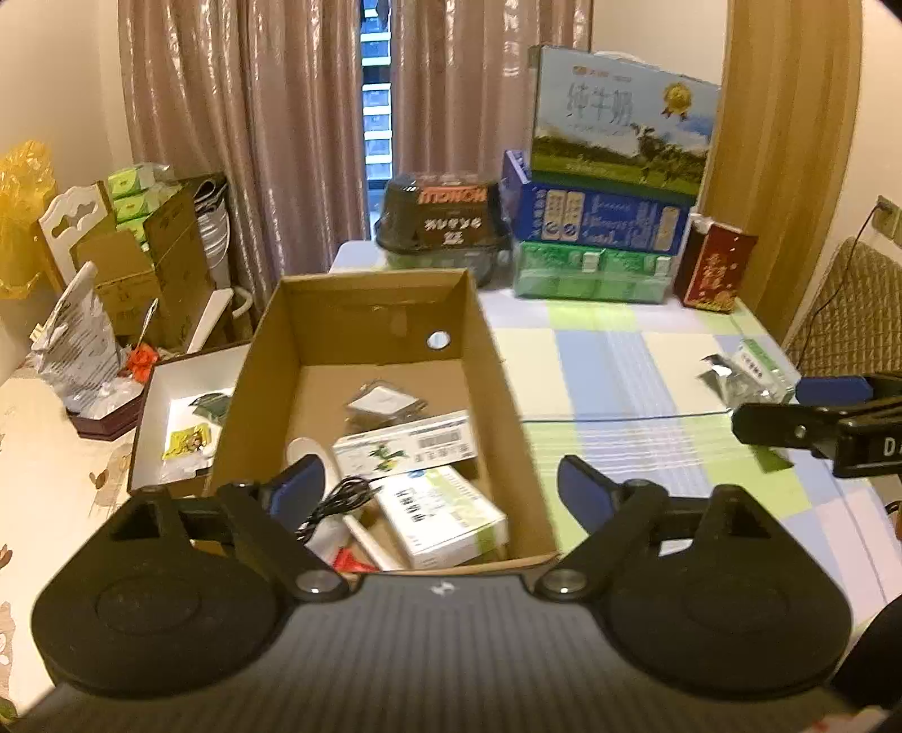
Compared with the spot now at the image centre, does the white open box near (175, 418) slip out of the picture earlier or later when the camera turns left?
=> Later
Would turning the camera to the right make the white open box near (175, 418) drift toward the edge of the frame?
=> Yes
